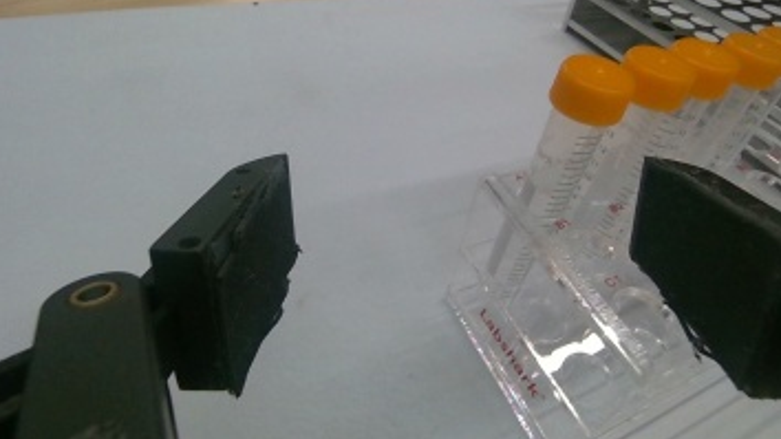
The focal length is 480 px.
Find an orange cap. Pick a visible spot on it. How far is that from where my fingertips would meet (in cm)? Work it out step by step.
Where the fingertips would meet: at (457, 187), depth ≈ 11.2 cm
Orange cap: at (592, 89), depth ≈ 12.4 cm
Ahead = object depth - fingertip depth = 12.4 - 11.2 = 1.2 cm
Right of the fingertips ≈ 3.6 cm
Down from the fingertips ≈ -2.5 cm
Total distance = √(ahead² + right² + down²) = √(1.2² + 3.6² + (-2.5)²) = 4.5 cm
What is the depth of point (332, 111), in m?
0.306
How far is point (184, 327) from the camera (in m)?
0.066
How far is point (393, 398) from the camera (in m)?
0.178
